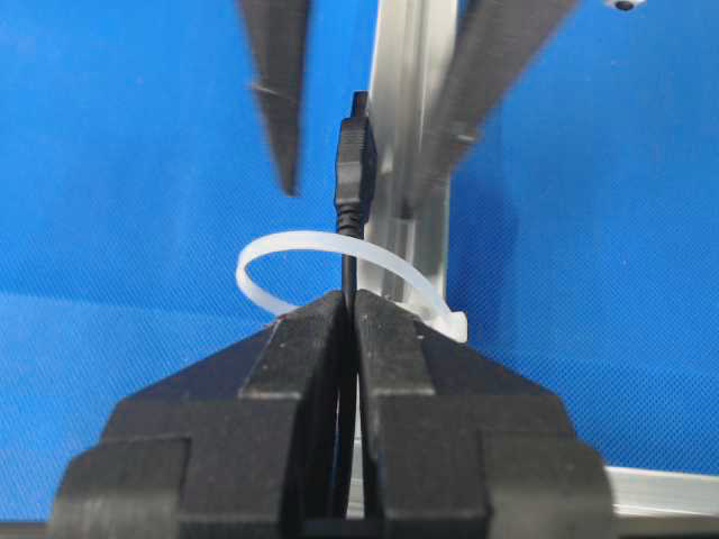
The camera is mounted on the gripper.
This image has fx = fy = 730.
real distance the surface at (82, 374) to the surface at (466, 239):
13.6 cm
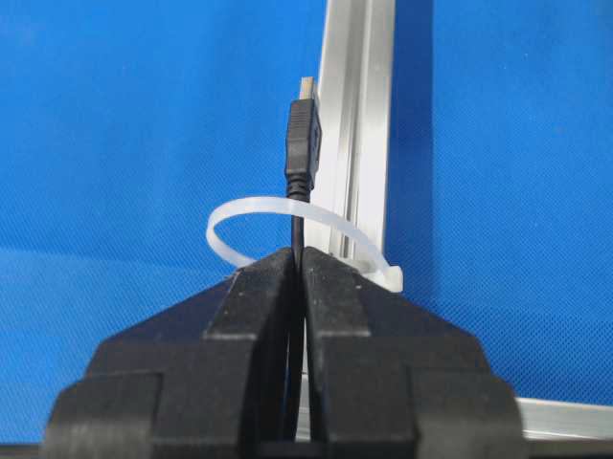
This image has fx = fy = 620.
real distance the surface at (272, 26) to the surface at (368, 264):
15.2 cm
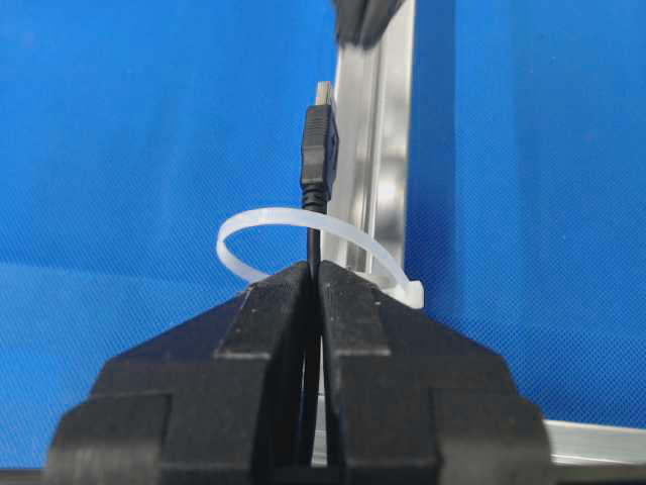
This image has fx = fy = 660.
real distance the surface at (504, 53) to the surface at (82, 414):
27.7 cm
